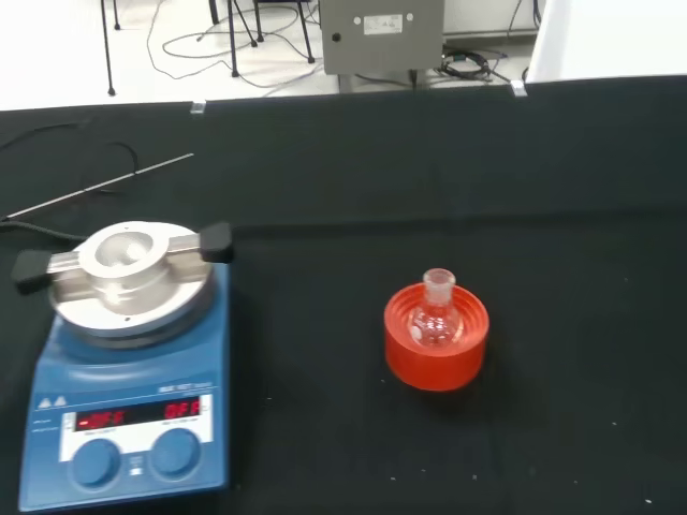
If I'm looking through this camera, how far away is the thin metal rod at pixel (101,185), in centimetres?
87.0 cm.
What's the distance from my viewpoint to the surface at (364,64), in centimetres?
235.5 cm.
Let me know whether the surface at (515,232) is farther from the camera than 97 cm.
Nope.
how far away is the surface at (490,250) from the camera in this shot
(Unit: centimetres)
74.2 cm.
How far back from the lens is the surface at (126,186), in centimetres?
86.9 cm.
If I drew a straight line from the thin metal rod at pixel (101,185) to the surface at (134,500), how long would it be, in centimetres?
48.7 cm.
